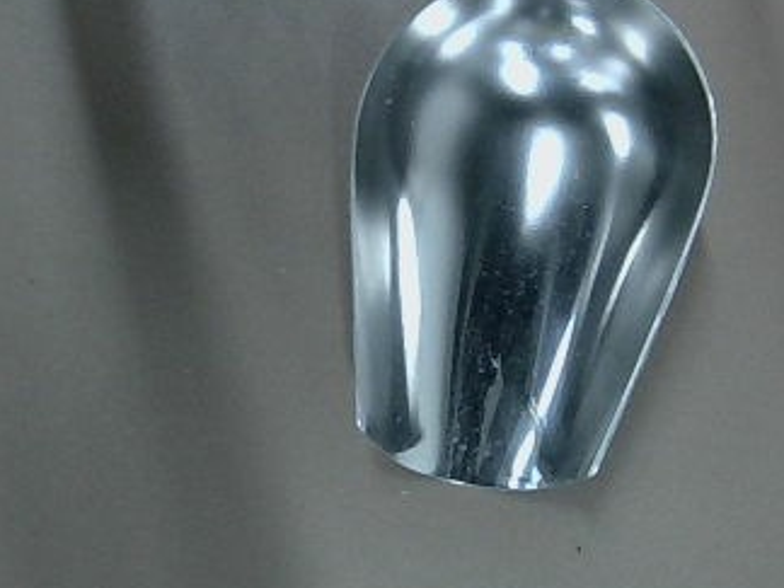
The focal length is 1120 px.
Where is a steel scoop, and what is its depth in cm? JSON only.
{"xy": [538, 129], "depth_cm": 30.3}
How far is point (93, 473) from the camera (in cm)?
34.4
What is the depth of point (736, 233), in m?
0.34
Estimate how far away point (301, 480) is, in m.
0.34
